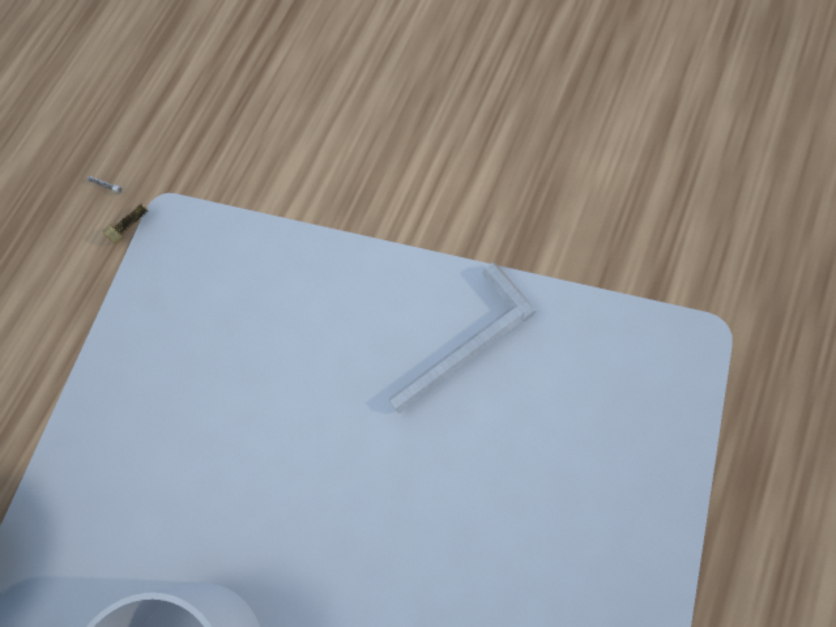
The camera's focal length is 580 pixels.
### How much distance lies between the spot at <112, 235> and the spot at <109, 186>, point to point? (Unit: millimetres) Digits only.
34

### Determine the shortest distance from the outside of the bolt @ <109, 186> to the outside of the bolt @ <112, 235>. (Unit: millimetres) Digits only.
17

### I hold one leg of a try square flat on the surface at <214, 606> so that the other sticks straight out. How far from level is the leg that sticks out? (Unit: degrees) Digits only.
3

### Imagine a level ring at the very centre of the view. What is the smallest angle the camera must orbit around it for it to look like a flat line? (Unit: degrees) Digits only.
71

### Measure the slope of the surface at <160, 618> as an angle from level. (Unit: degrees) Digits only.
1

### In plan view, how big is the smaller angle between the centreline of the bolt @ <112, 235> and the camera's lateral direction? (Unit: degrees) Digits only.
44

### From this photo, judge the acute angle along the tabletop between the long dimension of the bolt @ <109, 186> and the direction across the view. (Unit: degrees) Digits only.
24

